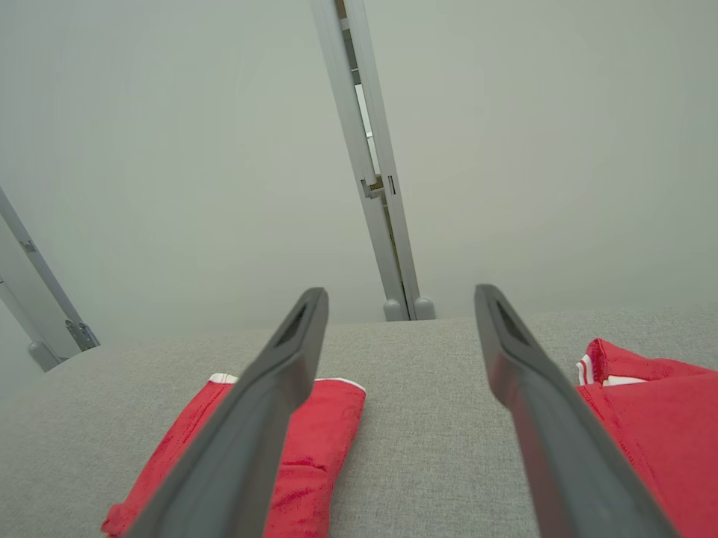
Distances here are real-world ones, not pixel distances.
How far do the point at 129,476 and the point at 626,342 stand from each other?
49.1cm

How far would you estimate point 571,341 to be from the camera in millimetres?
366

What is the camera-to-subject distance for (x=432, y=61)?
574mm

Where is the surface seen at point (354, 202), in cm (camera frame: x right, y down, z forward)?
(-0.8, -12.9, 72.4)

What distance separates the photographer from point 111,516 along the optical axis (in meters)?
0.247

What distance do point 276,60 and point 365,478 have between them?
0.653 m

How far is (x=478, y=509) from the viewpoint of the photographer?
23.8cm

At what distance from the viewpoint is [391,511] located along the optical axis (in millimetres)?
253

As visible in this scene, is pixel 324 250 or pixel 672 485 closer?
pixel 672 485

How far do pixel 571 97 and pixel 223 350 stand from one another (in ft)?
2.070

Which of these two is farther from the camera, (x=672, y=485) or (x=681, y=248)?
(x=681, y=248)

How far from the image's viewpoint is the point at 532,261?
0.665 metres

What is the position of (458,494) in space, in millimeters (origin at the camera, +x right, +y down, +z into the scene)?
(69, 157, 250)

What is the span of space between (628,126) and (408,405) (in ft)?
1.743

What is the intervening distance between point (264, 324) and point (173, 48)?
24.08 inches

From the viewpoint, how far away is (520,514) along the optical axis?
0.227 meters

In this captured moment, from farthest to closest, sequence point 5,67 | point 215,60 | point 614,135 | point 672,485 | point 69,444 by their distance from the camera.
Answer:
point 5,67
point 215,60
point 614,135
point 69,444
point 672,485

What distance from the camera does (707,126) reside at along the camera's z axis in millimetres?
488

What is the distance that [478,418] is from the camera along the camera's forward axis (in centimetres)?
30.2

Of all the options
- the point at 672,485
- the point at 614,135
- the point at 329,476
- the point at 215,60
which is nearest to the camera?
the point at 672,485

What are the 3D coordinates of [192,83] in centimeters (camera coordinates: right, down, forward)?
(-31.3, -35.1, 71.5)

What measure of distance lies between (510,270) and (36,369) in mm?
1315
